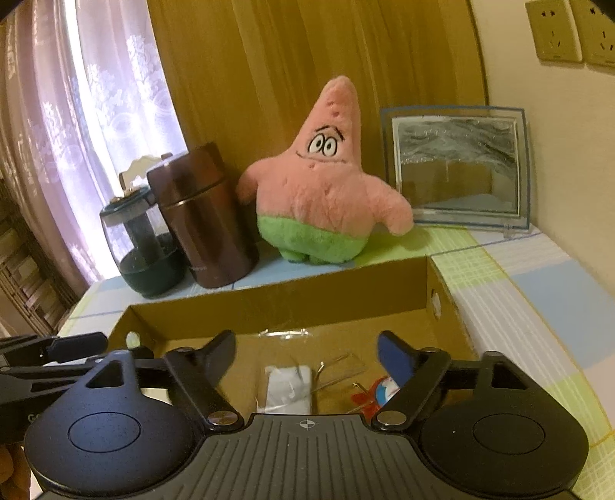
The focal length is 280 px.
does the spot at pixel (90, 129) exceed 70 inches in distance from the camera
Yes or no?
no
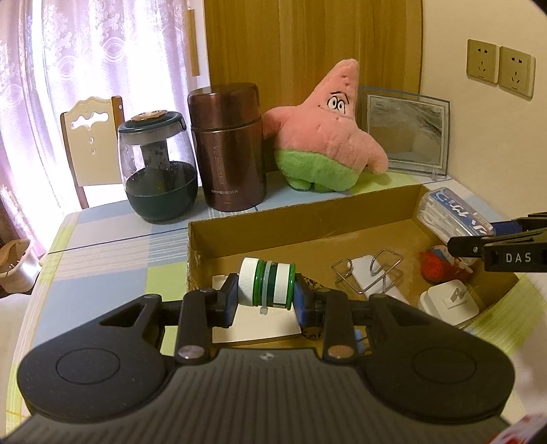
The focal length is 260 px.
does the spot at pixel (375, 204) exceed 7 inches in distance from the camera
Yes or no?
yes
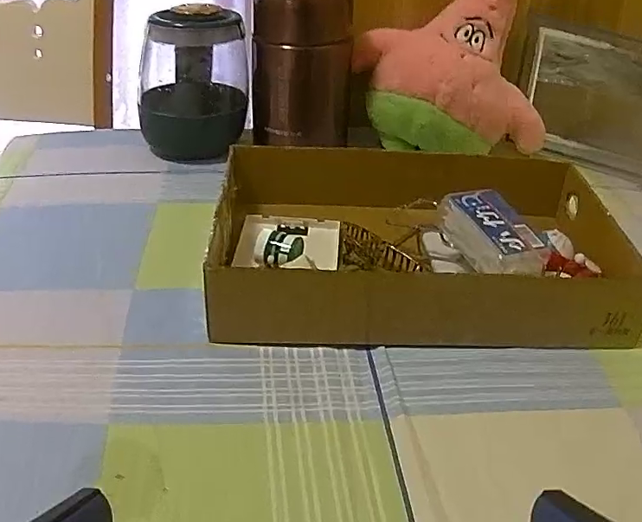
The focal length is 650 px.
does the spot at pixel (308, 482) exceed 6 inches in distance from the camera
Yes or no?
yes
